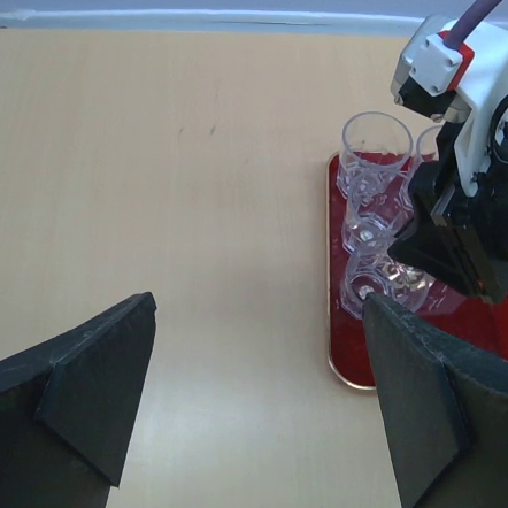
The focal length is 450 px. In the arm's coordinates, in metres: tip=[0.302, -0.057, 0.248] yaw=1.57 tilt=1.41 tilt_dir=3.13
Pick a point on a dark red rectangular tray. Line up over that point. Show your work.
Dark red rectangular tray: pixel (478, 323)
Where the gripper would land: (249, 419)
Offset right in the picture ≈ 0.200 m
Offset up in the picture ≈ 0.079 m
Picture right, in the arm's axes = (cos(yaw), sin(yaw)) = (cos(1.57), sin(1.57)) = (0.001, 1.000)
Picture up, in the arm's axes = (-sin(yaw), cos(yaw)) = (-1.000, 0.001)
Move = offset right × picture right + offset up × picture up = 0.200 × (0.001, 1.000) + 0.079 × (-1.000, 0.001) = (-0.079, 0.200) m
New position = tip + move = (0.302, -0.057) + (-0.079, 0.200) = (0.223, 0.143) m
Distance to move = √((-0.079)² + 0.200²) = 0.215 m
Lined up already (within 0.02 m)? 0.215 ≥ 0.02, so no
